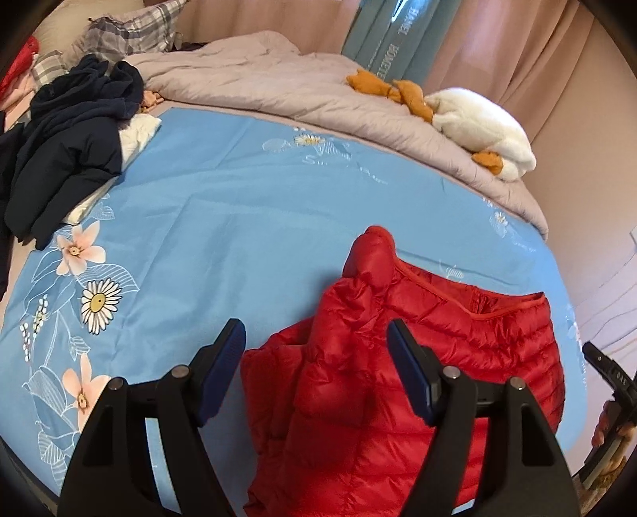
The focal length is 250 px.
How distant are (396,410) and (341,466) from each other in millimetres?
53

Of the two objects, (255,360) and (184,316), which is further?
(184,316)

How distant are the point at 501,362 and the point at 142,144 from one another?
0.642 m

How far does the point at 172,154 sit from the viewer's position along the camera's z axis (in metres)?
0.348

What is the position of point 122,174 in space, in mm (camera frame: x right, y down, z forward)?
(-332, -145, 294)

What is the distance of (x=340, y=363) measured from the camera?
0.500ft

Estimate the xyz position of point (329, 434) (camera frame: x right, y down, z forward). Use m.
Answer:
(0.006, 0.105, 0.119)

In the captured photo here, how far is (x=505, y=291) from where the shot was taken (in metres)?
0.387

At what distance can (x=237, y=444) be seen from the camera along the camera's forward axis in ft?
0.539

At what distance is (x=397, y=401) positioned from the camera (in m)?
0.140

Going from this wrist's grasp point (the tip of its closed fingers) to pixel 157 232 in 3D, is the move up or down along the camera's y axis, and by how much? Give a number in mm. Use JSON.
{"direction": "up", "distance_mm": 71}

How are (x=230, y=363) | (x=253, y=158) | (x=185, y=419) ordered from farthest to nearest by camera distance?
1. (x=253, y=158)
2. (x=230, y=363)
3. (x=185, y=419)

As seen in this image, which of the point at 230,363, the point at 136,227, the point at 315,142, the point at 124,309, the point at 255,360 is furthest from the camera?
the point at 315,142

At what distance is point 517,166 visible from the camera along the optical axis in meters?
0.623

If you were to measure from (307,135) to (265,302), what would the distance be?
0.399 m

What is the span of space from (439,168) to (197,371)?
69.6 cm

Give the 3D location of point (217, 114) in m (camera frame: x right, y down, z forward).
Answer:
(-0.239, -0.344, 0.463)

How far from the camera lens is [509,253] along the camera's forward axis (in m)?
0.483

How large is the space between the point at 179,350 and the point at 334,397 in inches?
6.22

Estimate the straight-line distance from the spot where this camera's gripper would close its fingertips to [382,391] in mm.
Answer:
70

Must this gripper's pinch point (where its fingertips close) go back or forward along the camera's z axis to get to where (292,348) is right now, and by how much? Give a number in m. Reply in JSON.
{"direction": "forward", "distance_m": 0.038}

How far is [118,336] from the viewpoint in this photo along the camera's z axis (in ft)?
0.587

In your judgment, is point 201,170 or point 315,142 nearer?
point 201,170

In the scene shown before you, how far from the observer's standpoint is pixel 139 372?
0.170 m

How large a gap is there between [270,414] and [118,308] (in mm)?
198

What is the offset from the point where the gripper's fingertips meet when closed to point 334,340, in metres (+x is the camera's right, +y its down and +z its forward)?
(0.010, 0.018, 0.025)

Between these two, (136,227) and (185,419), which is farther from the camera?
(136,227)
